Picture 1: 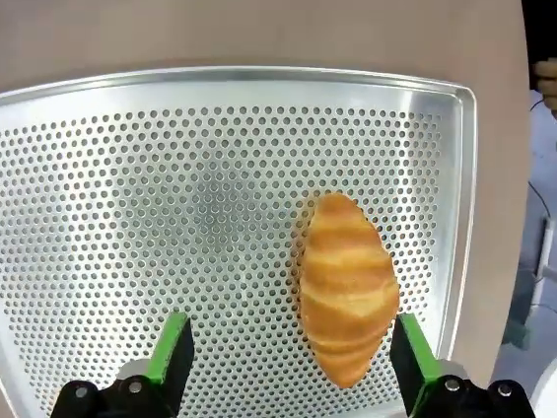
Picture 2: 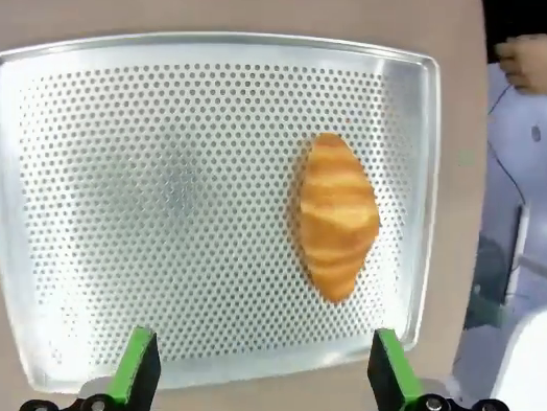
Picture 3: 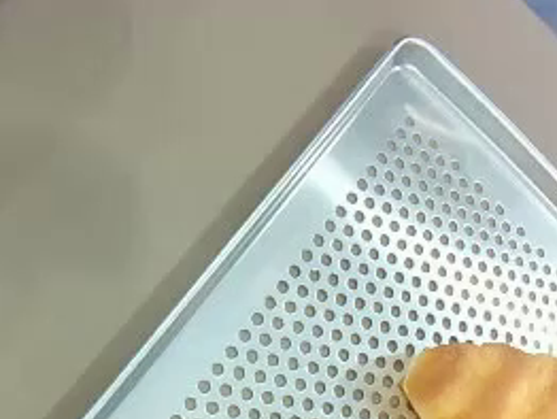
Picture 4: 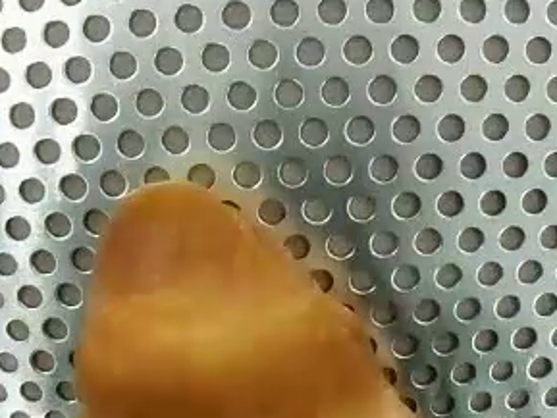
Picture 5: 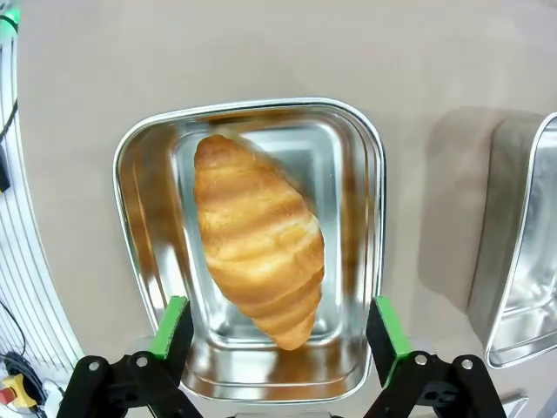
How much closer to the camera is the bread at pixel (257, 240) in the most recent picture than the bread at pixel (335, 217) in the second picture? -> 12.9 cm
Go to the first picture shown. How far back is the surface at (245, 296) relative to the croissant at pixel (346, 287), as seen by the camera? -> 3.7 cm
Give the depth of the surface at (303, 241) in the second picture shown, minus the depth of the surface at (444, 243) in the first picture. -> 4.4 cm
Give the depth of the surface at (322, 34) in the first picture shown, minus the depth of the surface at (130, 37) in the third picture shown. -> -6.8 cm
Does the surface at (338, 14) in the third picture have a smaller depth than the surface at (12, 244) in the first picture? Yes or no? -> No
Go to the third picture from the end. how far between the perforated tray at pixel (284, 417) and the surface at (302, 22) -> 16.1 cm
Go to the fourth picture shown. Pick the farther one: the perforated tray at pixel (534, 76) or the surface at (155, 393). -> The perforated tray at pixel (534, 76)
